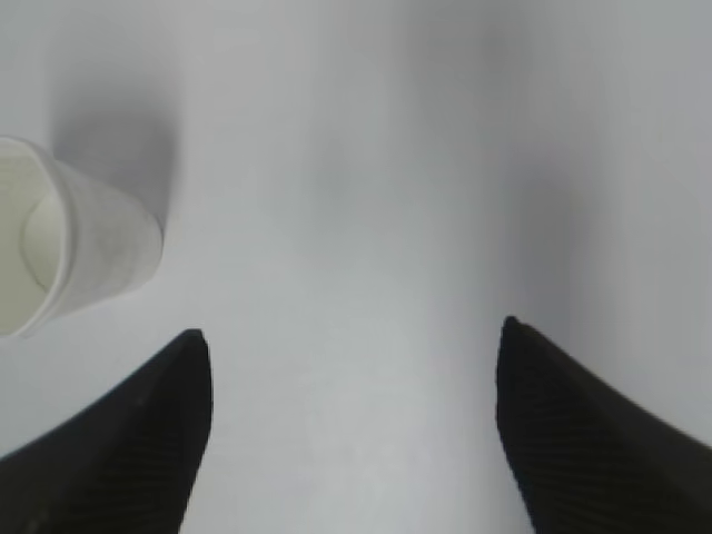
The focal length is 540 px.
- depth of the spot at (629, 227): 0.248 m
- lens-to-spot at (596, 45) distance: 0.250 m
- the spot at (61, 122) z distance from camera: 0.275 m
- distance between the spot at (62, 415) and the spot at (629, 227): 0.285 m
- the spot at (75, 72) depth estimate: 0.275 m
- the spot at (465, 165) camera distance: 0.255 m
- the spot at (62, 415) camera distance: 0.273 m
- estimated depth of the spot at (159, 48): 0.271 m
